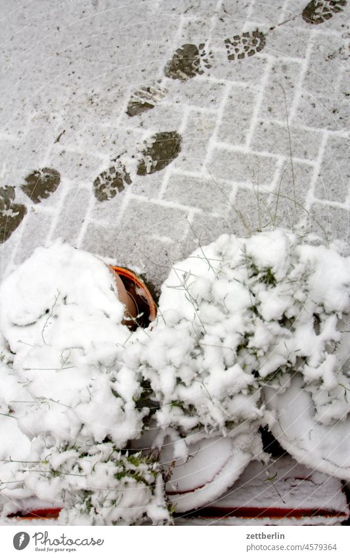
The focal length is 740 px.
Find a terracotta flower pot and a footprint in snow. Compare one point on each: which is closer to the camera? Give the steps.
Terracotta flower pot: at (135, 296), depth ≈ 190.0 cm
Footprint in snow: at (146, 164), depth ≈ 212.4 cm
Depths: 190.0 < 212.4
Answer: terracotta flower pot
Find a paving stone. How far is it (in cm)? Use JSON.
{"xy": [241, 167], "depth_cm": 208.0}
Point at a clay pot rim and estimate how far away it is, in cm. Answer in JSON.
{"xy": [140, 286], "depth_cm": 187.7}
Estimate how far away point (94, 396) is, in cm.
154.7
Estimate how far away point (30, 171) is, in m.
2.171
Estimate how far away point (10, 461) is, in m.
1.672
